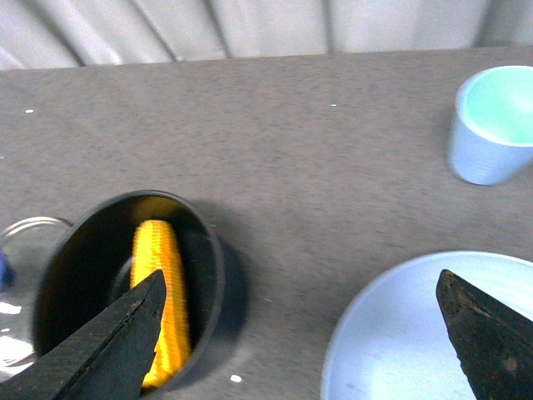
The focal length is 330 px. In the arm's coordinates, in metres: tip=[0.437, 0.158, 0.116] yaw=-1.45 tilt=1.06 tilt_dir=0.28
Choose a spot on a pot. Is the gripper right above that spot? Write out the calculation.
Pot: at (222, 287)
Spot straight below the gripper: (337, 347)
Error right in the image: about -0.074 m
Error up in the image: about 0.035 m
Image right, in the arm's axes = (cos(yaw), sin(yaw)) = (cos(-1.45), sin(-1.45)) = (0.121, -0.993)
Image up, in the arm's axes = (-sin(yaw), cos(yaw)) = (0.993, 0.121)
Move = error right * image right + error up * image up = -0.074 * (0.121, -0.993) + 0.035 * (0.993, 0.121) = (0.026, 0.078) m
Goal = tip + move = (0.437, 0.158) + (0.026, 0.078) = (0.463, 0.236) m
Distance to move = sqrt(0.026^2 + 0.078^2) = 0.082 m
Lined up (within 0.02 m)? 0.082 >= 0.02, so no
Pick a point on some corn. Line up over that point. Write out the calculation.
Corn: at (174, 321)
Spot straight below the gripper: (337, 347)
Error right in the image: about -0.136 m
Error up in the image: about 0.023 m
Image right, in the arm's axes = (cos(yaw), sin(yaw)) = (cos(-1.45), sin(-1.45)) = (0.121, -0.993)
Image up, in the arm's axes = (-sin(yaw), cos(yaw)) = (0.993, 0.121)
Move = error right * image right + error up * image up = -0.136 * (0.121, -0.993) + 0.023 * (0.993, 0.121) = (0.006, 0.138) m
Goal = tip + move = (0.437, 0.158) + (0.006, 0.138) = (0.443, 0.296) m
Distance to move = sqrt(0.006^2 + 0.138^2) = 0.138 m
Already lined up (within 0.02 m)? 0.138 >= 0.02, so no
